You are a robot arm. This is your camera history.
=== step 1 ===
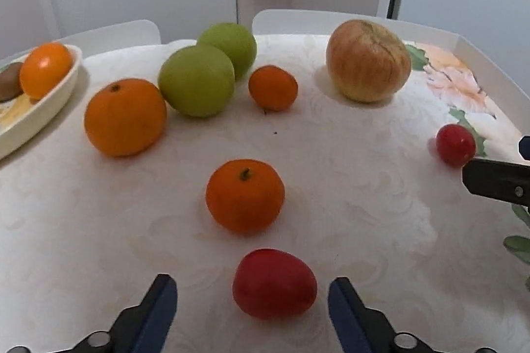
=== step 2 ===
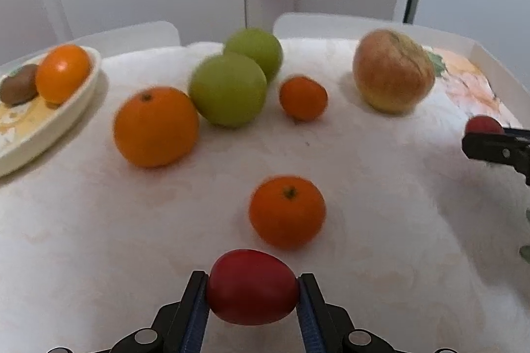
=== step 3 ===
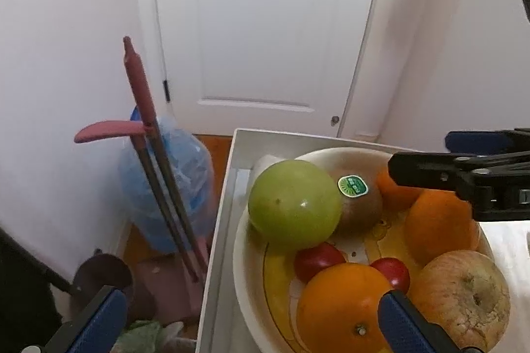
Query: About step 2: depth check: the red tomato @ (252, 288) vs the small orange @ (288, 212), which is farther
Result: the small orange
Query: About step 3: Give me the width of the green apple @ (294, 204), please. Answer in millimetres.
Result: 52 mm
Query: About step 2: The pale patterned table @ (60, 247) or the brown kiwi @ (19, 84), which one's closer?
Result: the pale patterned table
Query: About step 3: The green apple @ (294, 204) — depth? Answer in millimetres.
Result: 151 mm
